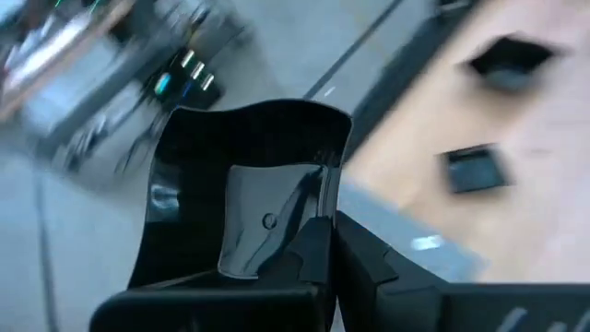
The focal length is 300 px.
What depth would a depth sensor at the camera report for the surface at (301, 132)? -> about 0.137 meters
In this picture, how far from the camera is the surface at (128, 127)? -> about 2.537 meters
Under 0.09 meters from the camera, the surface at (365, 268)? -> yep
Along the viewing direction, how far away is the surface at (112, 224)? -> about 2.090 meters
